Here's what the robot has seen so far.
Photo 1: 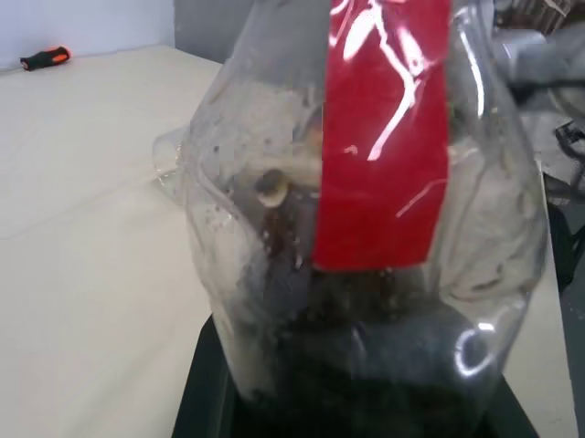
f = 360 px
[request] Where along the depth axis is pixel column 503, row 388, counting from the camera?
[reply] About 71 mm
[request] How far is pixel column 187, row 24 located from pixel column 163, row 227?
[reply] About 704 mm
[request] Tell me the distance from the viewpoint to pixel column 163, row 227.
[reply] About 320 mm
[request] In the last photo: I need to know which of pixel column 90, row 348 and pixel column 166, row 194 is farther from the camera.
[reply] Pixel column 166, row 194
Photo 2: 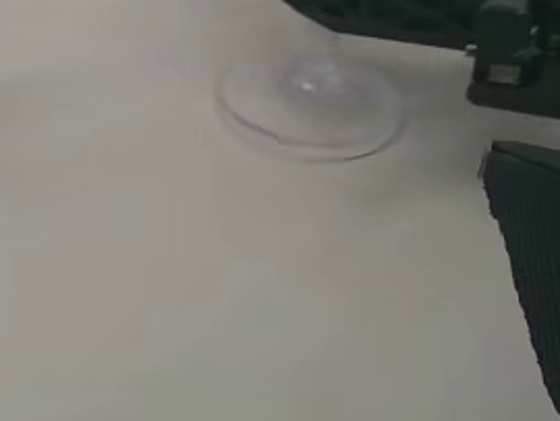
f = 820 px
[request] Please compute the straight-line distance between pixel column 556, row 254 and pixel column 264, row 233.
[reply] About 187 mm
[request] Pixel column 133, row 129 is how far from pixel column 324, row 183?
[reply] About 73 mm
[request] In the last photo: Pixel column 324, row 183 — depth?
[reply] About 300 mm
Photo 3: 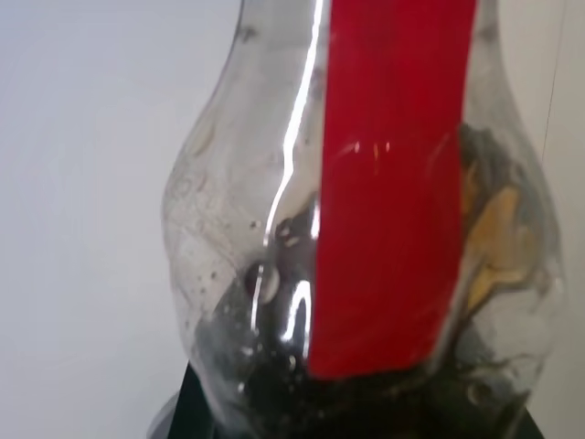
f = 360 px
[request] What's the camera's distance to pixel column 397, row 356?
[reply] About 70 mm
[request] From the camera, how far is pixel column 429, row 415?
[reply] About 56 mm
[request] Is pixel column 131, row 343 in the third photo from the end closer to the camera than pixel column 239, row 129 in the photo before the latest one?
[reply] Yes
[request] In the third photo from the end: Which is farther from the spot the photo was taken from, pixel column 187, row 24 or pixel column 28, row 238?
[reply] Pixel column 187, row 24
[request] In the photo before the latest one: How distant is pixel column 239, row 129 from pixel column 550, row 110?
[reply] About 109 mm
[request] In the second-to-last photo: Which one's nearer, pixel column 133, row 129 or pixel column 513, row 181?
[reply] Pixel column 513, row 181
